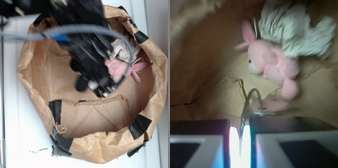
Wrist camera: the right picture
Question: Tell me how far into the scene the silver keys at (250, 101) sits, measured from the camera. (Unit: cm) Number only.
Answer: 17.5

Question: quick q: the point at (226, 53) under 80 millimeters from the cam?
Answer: No.

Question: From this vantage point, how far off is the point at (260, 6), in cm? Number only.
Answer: 13.4

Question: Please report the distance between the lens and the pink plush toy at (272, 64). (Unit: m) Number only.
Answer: 0.133

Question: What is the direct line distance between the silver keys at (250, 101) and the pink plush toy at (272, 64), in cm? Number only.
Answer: 6.6

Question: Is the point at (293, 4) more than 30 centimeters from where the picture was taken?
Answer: No.

